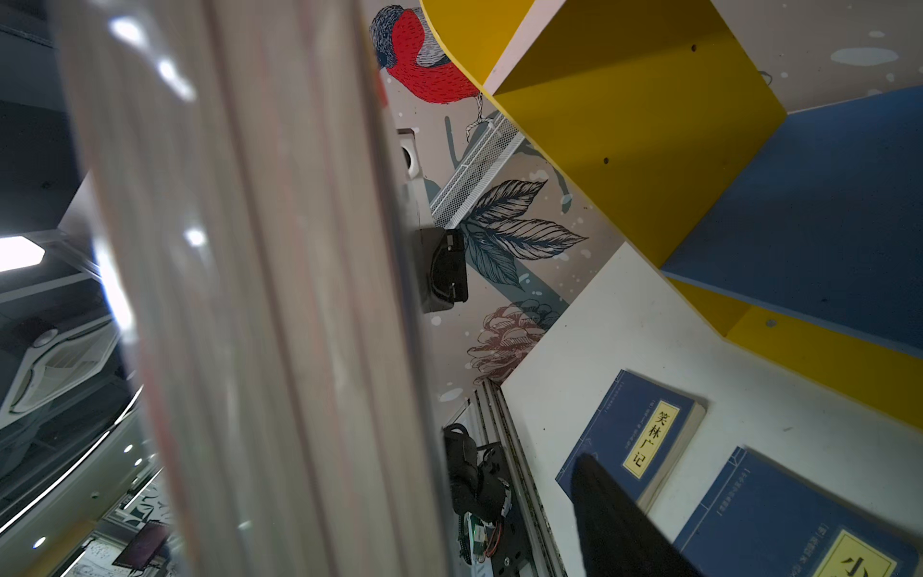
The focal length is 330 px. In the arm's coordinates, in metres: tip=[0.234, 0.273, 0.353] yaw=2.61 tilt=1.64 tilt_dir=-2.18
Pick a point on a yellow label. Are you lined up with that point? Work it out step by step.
Yellow label: pixel (652, 437)
Where the gripper would land if lowered vertically: below the picture
Offset right in the picture ≈ -0.007 m
Offset up in the picture ≈ 0.238 m
Picture right, in the arm's axes = (cos(yaw), sin(yaw)) = (cos(2.61), sin(2.61)) = (-0.862, 0.507)
Picture up, in the arm's axes = (-sin(yaw), cos(yaw)) = (-0.507, -0.862)
Move = offset right × picture right + offset up × picture up = -0.007 × (-0.862, 0.507) + 0.238 × (-0.507, -0.862) = (-0.115, -0.209) m
New position = tip + move = (0.234, 0.273) + (-0.115, -0.209) = (0.119, 0.064) m
Length of the move = √((-0.115)² + (-0.209)²) = 0.239 m
Lined up (within 0.02 m)? 0.239 ≥ 0.02, so no
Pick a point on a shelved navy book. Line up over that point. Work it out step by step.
Shelved navy book: pixel (764, 525)
Where the gripper would land if lowered vertically: below the picture
Offset right in the picture ≈ 0.030 m
Offset up in the picture ≈ 0.121 m
Picture right, in the arm's axes = (cos(yaw), sin(yaw)) = (cos(2.61), sin(2.61)) = (-0.862, 0.507)
Picture up, in the arm's axes = (-sin(yaw), cos(yaw)) = (-0.507, -0.862)
Move = offset right × picture right + offset up × picture up = 0.030 × (-0.862, 0.507) + 0.121 × (-0.507, -0.862) = (-0.087, -0.089) m
New position = tip + move = (0.234, 0.273) + (-0.087, -0.089) = (0.147, 0.184) m
Length of the move = √((-0.087)² + (-0.089)²) = 0.124 m
Lined up before moving (within 0.02 m)? 0.124 ≥ 0.02, so no
